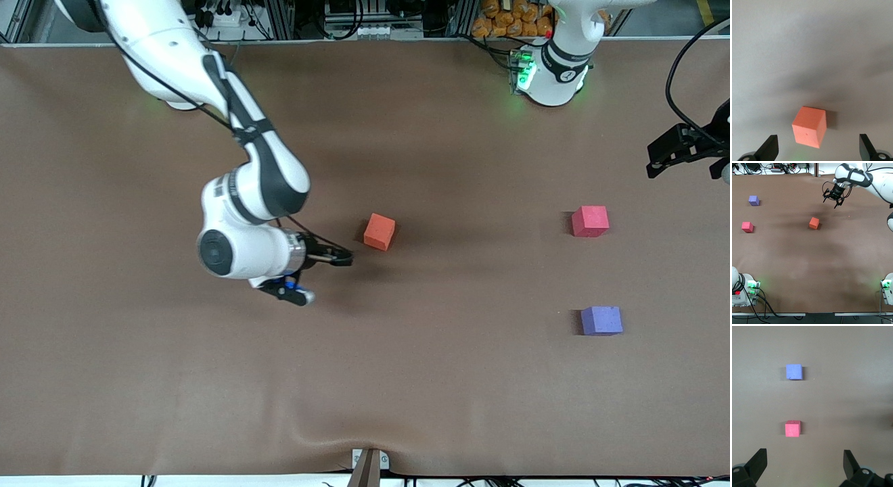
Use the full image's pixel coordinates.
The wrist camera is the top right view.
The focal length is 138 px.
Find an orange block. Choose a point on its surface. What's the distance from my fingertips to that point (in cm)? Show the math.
Where the fingertips would meet: pixel (818, 136), depth ≈ 16.4 cm
Orange block: pixel (810, 126), depth ≈ 29.1 cm
Forward = object depth - fingertip depth = 29.1 - 16.4 = 12.7 cm
Right of the fingertips ≈ -2.7 cm
Down from the fingertips ≈ 2.7 cm
Total distance = √(forward² + right² + down²) = √(12.7² + (-2.7)² + 2.7²) = 13.3 cm
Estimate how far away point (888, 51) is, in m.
0.218
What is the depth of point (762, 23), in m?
0.260
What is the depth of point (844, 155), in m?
0.408
